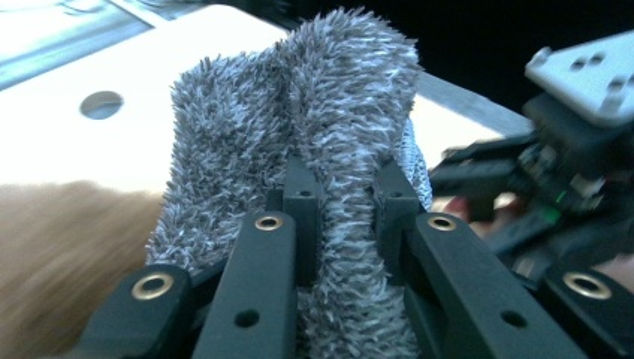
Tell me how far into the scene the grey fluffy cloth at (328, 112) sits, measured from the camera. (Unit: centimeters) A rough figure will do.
10 cm
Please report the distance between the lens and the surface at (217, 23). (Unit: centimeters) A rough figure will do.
45 cm
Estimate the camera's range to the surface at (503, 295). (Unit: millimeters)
53 mm
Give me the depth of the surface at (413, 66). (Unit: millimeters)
103 mm
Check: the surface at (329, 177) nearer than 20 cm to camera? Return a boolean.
true
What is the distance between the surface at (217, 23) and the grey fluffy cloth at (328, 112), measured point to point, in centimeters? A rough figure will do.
43 cm
